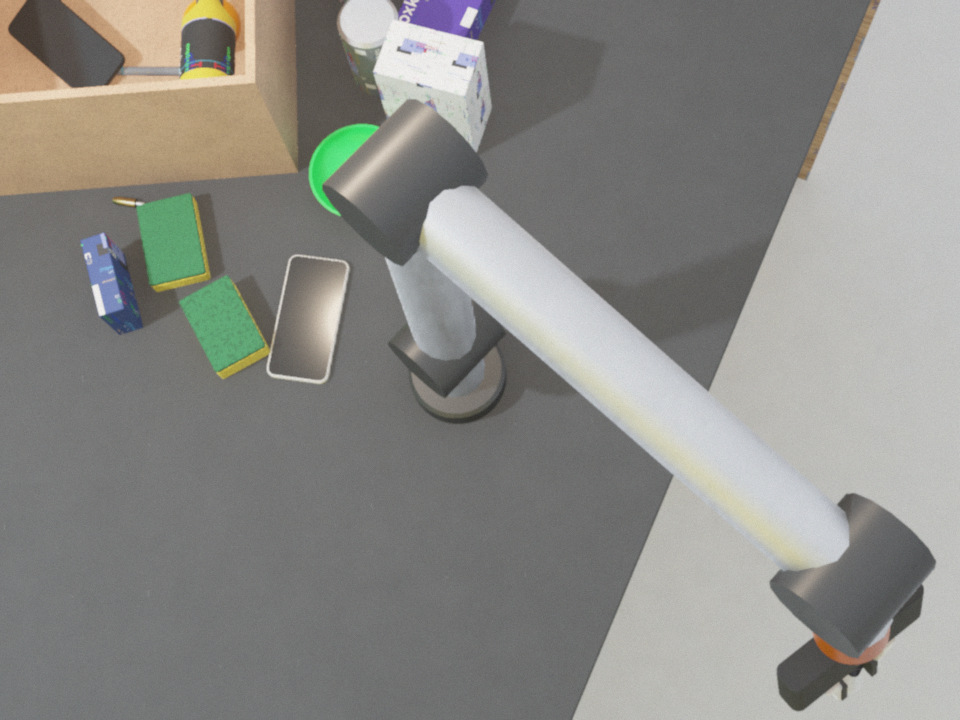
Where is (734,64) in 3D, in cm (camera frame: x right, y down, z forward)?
(28.9, -33.5, 156.4)

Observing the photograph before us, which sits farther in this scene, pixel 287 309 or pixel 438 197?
pixel 287 309

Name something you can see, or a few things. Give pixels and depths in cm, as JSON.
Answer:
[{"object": "bottle", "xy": [207, 42], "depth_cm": 146.3}]

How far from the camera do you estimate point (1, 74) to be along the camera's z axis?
63.75 inches

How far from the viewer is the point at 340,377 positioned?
149.5 cm

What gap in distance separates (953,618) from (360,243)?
3.906 ft

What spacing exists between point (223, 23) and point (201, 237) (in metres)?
0.234

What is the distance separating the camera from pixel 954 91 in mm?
2386

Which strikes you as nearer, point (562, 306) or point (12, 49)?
point (562, 306)

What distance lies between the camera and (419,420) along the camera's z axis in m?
1.476

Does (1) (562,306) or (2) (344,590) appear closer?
(1) (562,306)

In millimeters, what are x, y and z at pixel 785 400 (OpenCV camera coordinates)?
(500, 66, 2259)

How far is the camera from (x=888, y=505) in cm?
220.2

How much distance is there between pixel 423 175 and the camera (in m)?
0.920

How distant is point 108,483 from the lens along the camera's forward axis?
148.0cm

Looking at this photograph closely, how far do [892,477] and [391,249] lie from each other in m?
1.489

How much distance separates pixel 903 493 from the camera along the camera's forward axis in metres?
2.205

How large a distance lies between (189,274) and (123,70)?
27.4 cm
